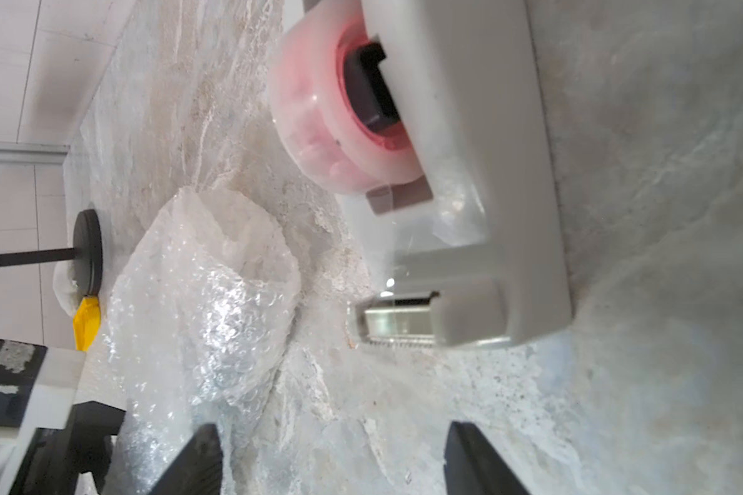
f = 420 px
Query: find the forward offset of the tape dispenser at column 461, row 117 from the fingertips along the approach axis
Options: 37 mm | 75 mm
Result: 37 mm
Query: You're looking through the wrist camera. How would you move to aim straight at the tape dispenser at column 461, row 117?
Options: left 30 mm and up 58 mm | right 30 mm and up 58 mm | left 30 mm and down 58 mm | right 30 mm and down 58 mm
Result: right 30 mm and up 58 mm
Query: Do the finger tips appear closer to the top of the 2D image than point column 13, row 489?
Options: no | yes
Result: yes
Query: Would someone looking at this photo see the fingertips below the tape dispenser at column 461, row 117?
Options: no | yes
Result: yes
